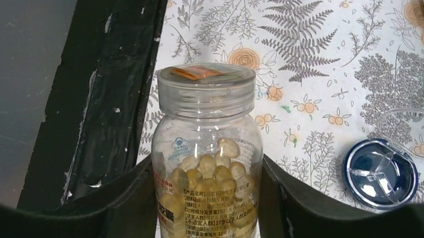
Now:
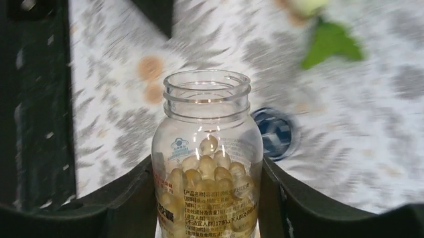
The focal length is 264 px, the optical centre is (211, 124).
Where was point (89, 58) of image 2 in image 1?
[179, 37]
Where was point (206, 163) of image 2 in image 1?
moved
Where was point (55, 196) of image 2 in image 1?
[108, 179]
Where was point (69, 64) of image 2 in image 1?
[157, 39]
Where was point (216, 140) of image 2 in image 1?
moved
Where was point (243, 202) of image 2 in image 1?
moved
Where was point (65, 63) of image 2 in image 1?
[153, 37]
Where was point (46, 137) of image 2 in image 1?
[114, 111]
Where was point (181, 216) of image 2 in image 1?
moved
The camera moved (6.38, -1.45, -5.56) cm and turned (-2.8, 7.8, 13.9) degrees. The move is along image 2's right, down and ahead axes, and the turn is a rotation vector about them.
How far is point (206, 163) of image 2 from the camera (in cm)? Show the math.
Match in image 1: it moved, so can't triangulate
Depth ≈ 10.0 cm
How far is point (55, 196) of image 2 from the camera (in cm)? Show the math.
Match in image 1: (108, 179)
Lens distortion: small
With the camera's turn undone = (108, 179) rotated by (2.8, -7.8, -13.9) degrees = (82, 197)
Disparity in x = 82 − 55 = 27 px
Pixels from centre = 82 − 211 = -129 px
Depth = (focal length × move right − pixels from centre × move ahead) / disparity = (264 × 6.38 − (-129) × (-5.56)) / 27 = (1684.32 − 717.24) / 27 = 967.08 / 27 = 35.8 cm
